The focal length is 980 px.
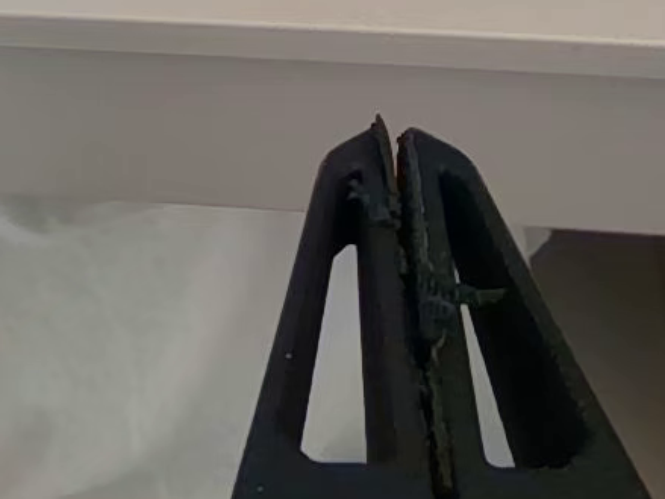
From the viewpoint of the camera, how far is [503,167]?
1.243 ft

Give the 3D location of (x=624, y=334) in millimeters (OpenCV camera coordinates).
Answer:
(246, 70, 843)

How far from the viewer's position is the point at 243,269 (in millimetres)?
589

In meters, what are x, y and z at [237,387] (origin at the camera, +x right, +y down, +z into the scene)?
(-0.063, 0.090, 0.653)

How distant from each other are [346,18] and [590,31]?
0.082 metres

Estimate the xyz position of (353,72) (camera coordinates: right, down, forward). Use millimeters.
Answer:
(7, -63, 345)

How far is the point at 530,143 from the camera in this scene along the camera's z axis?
368 mm

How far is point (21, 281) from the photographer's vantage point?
0.619m

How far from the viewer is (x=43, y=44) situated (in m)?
0.344

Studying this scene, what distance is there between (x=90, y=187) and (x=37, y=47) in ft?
0.255

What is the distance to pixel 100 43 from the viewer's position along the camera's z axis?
34.2cm

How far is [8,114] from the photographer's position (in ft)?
1.236

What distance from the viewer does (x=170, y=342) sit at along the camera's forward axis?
2.081 ft

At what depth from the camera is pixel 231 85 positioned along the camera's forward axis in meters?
0.355

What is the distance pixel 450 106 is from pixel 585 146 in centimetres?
5.4
